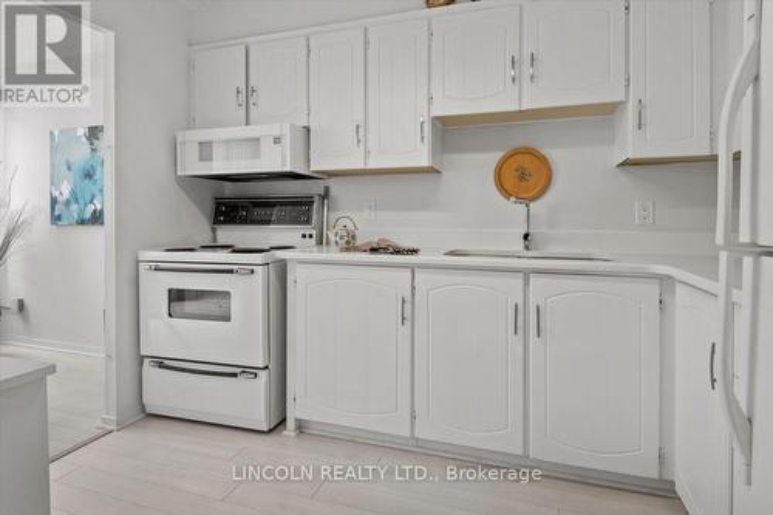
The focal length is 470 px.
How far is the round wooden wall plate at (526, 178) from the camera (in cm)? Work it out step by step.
Edge pixels: (493, 174), (552, 174)
Real size ≈ 32.2 cm
Size in the image = 552 - 493 = 59 px
Depth = focal length * real size / size in the image = 470 * 32.2 / 59 = 256.5 cm
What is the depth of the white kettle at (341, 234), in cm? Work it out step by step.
Edge pixels: (343, 214), (343, 249)
Real size ≈ 20.3 cm
Size in the image = 249 - 214 = 35 px
Depth = focal length * real size / size in the image = 470 * 20.3 / 35 = 272.6 cm
